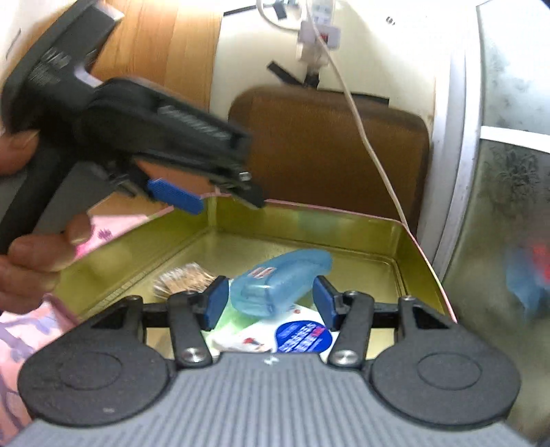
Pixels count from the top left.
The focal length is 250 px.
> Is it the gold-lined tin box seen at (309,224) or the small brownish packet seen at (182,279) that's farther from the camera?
gold-lined tin box
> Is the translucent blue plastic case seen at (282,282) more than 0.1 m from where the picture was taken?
yes
